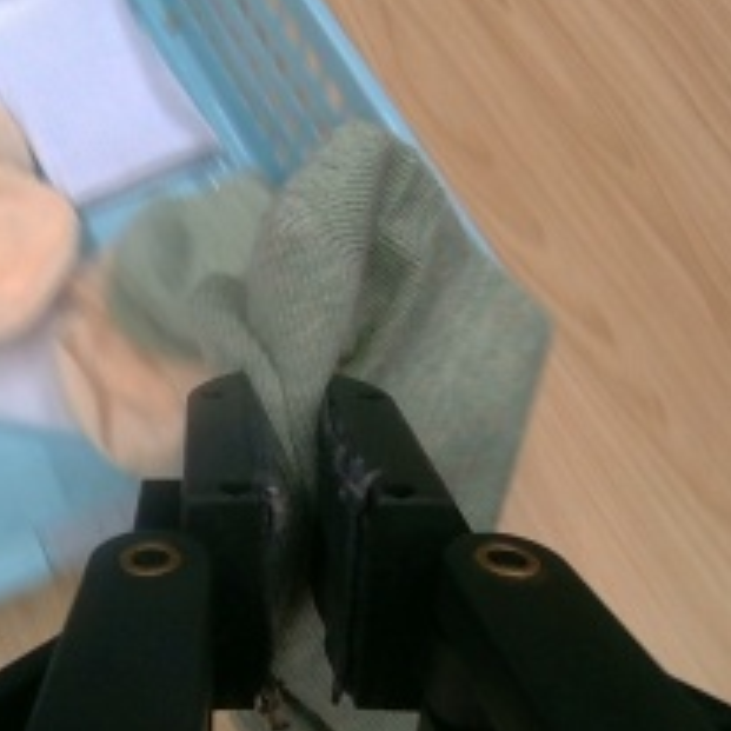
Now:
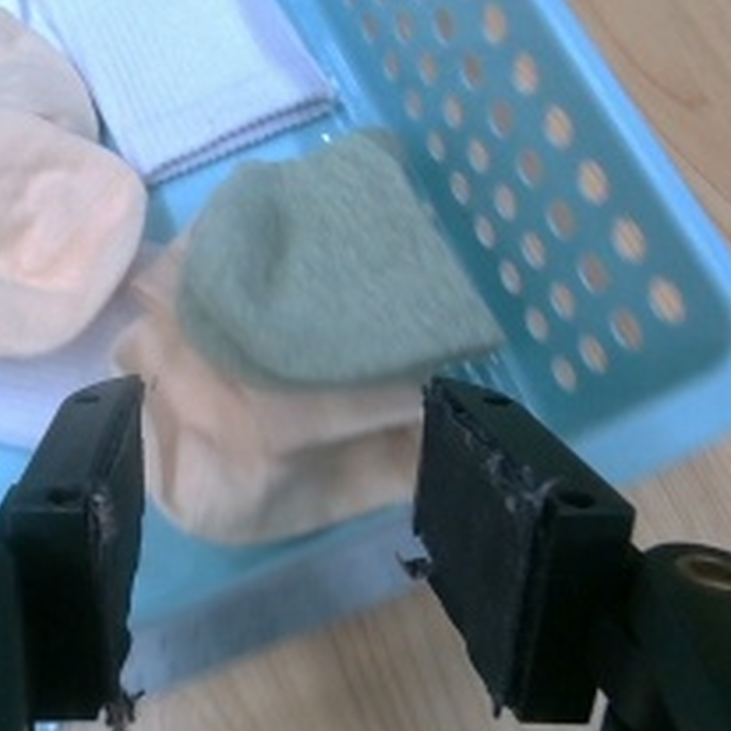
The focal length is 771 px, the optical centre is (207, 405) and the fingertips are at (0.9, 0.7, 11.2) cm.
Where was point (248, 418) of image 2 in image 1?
[166, 388]
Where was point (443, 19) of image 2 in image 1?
[300, 93]
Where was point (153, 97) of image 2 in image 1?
[77, 141]
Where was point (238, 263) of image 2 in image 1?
[156, 266]
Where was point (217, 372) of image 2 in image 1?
[139, 355]
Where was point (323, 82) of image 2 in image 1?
[210, 134]
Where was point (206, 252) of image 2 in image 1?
[132, 258]
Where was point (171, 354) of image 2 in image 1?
[102, 342]
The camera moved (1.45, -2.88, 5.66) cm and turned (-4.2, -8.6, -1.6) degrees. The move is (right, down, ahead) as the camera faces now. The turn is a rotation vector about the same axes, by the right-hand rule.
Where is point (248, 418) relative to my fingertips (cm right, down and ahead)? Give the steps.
In image 1: (166, 388)
Lens distortion: small
With the camera's turn undone = (166, 388) rotated by (4.2, 8.6, 1.6) degrees = (283, 331)
Parallax in y = 331 - 418 = -87 px
Pixels from centre = 331 - 405 = -74 px
Depth = (focal length * move down - pixels from centre * move ahead) / parallax = (771 * (-2.88) - (-74) * 5.66) / (-87) = (-2220.48 - (-418.84)) / (-87) = -1801.64 / (-87) = 20.7 cm
Right of the camera = (x - centre x) * depth / focal length = (248 - 207) * 20.7 / 771 = 1.1 cm
Down from the camera = (y - centre y) * depth / focal length = (418 - 405) * 20.7 / 771 = 0.3 cm
Offset = (right, down, depth) - fingertips = (1.1, 0.3, 20.7) - (0.9, 0.7, 11.2) = (0.2, -0.4, 9.5) cm
Between the fingers? no
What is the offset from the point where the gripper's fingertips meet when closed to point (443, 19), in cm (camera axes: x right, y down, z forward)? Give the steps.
In image 1: (300, 93)
Lens distortion: small
With the camera's turn undone = (300, 93) rotated by (4.2, 8.6, 1.6) degrees = (436, 18)
Parallax in x = 436 - 443 = -7 px, too small to triangulate
Estimated depth ≈ 19.9 cm
Right of the camera ≈ 6.2 cm
Down from the camera ≈ -10.1 cm
Offset = (right, down, depth) - fingertips = (6.2, -10.1, 19.9) - (0.9, 0.7, 11.2) = (5.3, -10.8, 8.7) cm
Between the fingers? no
